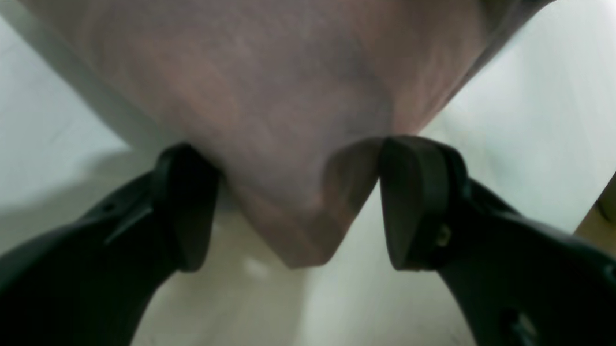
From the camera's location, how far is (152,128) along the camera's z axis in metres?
0.101

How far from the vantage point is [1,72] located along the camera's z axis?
91mm

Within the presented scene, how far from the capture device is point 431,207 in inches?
2.79

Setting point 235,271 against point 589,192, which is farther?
point 589,192

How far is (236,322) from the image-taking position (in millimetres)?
114

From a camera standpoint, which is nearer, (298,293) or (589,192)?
(298,293)

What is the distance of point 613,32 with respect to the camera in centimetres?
19.1

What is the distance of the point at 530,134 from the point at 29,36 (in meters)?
0.221

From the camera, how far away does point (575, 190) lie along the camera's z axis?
18.5 centimetres

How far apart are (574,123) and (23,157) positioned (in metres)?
0.259

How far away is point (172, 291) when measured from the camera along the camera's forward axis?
10.8 centimetres

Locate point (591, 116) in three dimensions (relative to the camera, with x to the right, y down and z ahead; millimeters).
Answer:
(171, -34, 187)

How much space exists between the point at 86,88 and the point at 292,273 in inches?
3.66

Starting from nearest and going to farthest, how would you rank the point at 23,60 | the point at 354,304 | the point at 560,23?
the point at 23,60 → the point at 354,304 → the point at 560,23

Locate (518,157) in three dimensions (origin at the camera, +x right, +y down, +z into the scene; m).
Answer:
(0.114, -0.009, 0.170)

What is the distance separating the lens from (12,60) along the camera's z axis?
0.302 ft

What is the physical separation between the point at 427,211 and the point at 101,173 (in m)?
0.098
